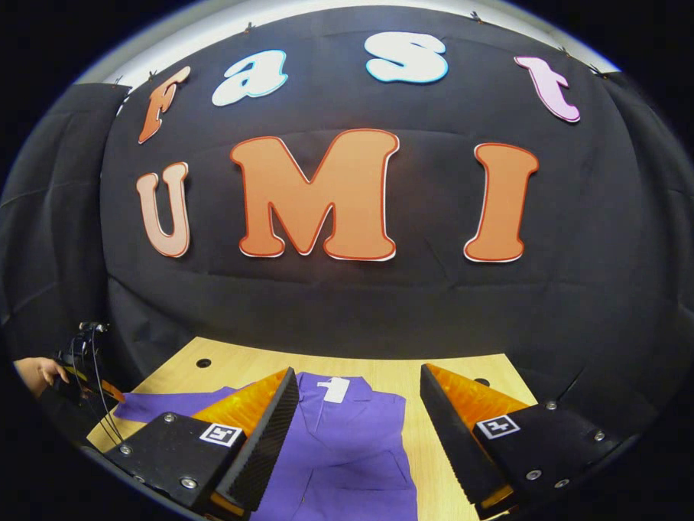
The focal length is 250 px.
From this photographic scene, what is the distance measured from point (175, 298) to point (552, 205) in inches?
42.10

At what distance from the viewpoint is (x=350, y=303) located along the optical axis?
557 mm

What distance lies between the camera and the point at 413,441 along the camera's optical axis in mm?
352

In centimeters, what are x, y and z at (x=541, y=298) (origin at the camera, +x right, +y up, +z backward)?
(51.1, -10.6, -48.8)

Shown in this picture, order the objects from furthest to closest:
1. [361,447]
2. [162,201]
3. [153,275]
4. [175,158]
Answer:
[153,275] → [162,201] → [175,158] → [361,447]

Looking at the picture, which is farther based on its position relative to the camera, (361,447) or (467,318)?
(467,318)

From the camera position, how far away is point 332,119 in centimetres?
38.9

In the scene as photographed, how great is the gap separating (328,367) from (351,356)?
0.079m

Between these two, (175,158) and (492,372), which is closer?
(175,158)

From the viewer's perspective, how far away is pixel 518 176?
1.231 feet

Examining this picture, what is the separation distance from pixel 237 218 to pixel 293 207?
140 mm

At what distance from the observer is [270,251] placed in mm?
517

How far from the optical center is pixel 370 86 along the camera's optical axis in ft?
1.167

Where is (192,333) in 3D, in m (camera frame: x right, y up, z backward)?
(-0.550, -0.284, -0.709)

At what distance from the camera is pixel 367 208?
1.466ft

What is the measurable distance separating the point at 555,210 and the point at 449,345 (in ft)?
1.587

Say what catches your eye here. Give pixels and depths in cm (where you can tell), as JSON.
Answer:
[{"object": "white neck label", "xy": [334, 389], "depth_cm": 52.6}, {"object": "wooden table", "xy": [463, 371]}, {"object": "purple garment", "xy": [355, 447], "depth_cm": 33.8}]

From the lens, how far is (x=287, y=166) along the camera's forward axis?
1.415 feet
